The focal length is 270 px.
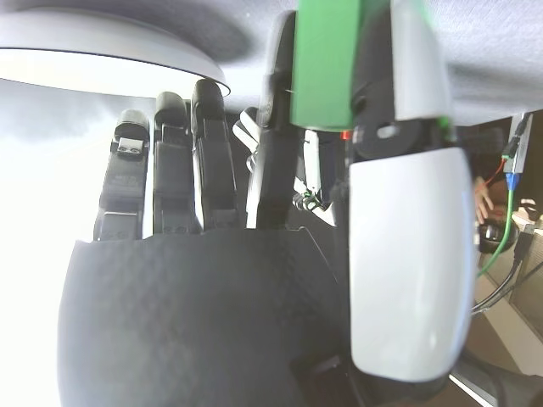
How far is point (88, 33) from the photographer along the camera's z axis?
5.38 inches

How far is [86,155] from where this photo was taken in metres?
0.44
